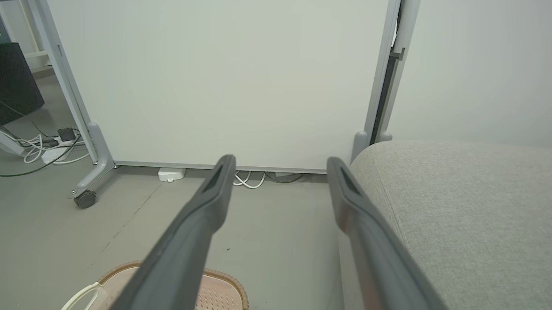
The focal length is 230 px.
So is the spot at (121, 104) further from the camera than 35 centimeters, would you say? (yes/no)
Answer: yes
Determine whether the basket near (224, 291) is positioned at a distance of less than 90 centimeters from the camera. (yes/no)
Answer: yes
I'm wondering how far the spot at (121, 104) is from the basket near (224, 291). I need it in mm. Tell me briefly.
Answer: A string stretched from the basket near (224, 291) to the spot at (121, 104) would measure 684 millimeters.
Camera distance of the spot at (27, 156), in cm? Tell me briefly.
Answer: In camera coordinates, the spot at (27, 156) has a depth of 105.1 centimeters.
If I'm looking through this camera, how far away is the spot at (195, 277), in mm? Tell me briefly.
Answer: The spot at (195, 277) is at a depth of 69 millimeters.
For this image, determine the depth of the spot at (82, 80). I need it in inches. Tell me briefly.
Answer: From the viewpoint of this photo, the spot at (82, 80) is 28.8 inches away.
